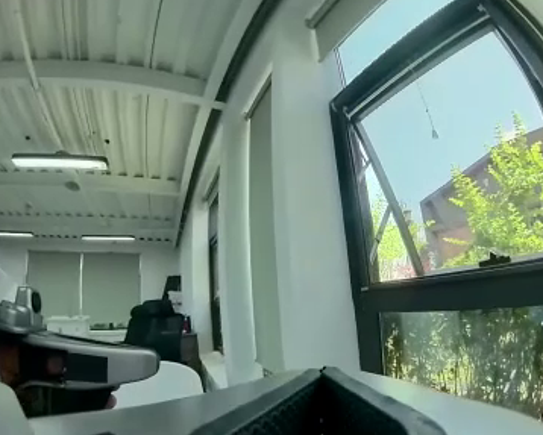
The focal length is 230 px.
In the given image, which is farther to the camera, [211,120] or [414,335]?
[211,120]

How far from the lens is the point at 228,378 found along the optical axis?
4.345 feet

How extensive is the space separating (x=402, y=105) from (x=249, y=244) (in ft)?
3.966

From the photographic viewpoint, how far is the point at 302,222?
0.711 metres

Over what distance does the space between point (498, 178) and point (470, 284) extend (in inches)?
12.37

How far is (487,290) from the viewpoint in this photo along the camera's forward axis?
0.365 meters

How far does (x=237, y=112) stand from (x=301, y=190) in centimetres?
142.5

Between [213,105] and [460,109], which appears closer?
[460,109]

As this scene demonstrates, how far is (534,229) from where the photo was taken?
0.336 metres

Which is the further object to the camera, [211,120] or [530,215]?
[211,120]

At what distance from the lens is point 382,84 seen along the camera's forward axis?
2.504 ft

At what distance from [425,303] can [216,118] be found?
92.50 inches

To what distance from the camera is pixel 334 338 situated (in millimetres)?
622

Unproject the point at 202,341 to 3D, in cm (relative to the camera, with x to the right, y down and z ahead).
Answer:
(-96.0, 158.1, 276.8)

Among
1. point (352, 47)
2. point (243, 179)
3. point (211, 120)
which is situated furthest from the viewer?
point (211, 120)

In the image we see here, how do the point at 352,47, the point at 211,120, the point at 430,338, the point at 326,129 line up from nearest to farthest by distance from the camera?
the point at 430,338 → the point at 326,129 → the point at 352,47 → the point at 211,120

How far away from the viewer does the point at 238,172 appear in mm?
1754

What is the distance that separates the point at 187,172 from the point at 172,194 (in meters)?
0.777

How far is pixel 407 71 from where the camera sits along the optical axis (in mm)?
696

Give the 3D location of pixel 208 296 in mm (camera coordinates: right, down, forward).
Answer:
(-866, 1025, 2989)

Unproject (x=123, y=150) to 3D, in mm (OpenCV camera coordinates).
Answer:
(-1866, -864, 2781)

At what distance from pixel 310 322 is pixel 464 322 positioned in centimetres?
46.5

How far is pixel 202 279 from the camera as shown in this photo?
9.989 ft
